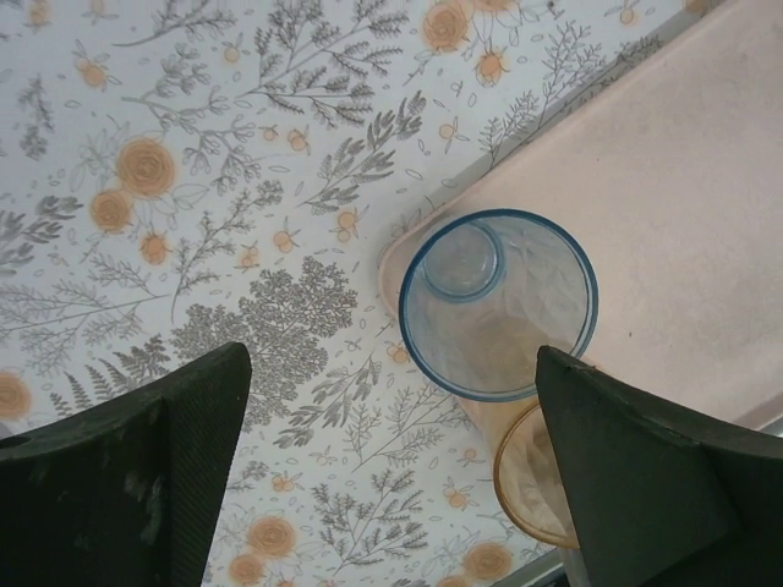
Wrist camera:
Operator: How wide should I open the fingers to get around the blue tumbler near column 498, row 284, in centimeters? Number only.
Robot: 8.3
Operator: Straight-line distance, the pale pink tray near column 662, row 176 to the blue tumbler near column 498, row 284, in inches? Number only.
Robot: 5.1
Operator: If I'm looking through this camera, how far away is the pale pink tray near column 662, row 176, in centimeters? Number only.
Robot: 32.0
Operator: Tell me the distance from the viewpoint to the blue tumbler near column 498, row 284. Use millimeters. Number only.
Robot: 336
